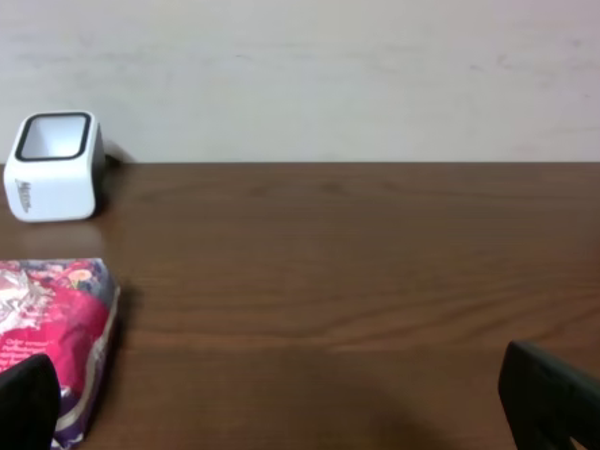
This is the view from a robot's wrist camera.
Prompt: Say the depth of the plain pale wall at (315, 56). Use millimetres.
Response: 550 mm

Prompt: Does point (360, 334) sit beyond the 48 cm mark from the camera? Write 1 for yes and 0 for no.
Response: 0

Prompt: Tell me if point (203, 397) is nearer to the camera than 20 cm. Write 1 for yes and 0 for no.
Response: 0

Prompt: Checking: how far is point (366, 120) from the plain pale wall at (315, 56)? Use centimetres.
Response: 11.0 cm

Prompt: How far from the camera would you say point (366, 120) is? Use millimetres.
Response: 596 mm

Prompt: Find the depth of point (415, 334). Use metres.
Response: 0.339 m

